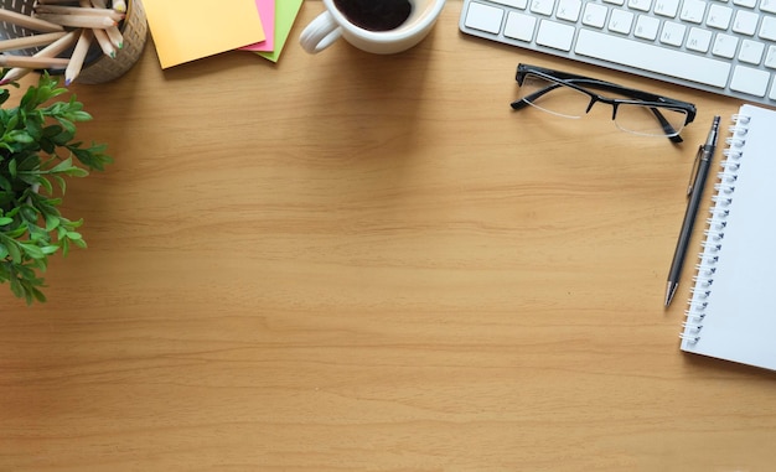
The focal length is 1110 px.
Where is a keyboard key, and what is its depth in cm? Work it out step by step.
Pixel: (652, 58)
Endpoints: (577, 40), (728, 76)
Size in the image = √((728 - 577)² + (76 - 40)²) = 155 px
Real size ≈ 10.9 cm
Depth = focal length × real size / size in the image = 1110 × 10.9 / 155 = 78.1 cm
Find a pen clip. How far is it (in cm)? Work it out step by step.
Pixel: (694, 171)
Endpoints: (688, 196), (702, 145)
Size in the image = √((702 - 688)² + (196 - 145)²) = 53 px
Real size ≈ 3.7 cm
Depth = focal length × real size / size in the image = 1110 × 3.7 / 53 = 77.5 cm
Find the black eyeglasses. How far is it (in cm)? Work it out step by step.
Pixel: (583, 100)
Endpoints: (517, 82), (691, 122)
Size in the image = √((691 - 517)² + (122 - 82)²) = 179 px
Real size ≈ 12.7 cm
Depth = focal length × real size / size in the image = 1110 × 12.7 / 179 = 78.8 cm
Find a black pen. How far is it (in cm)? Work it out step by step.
Pixel: (691, 208)
Endpoints: (666, 305), (715, 117)
Size in the image = √((715 - 666)² + (305 - 117)²) = 194 px
Real size ≈ 13.8 cm
Depth = focal length × real size / size in the image = 1110 × 13.8 / 194 = 79.0 cm
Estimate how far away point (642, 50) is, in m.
0.779
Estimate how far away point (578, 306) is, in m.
0.794
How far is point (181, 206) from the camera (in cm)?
79.9
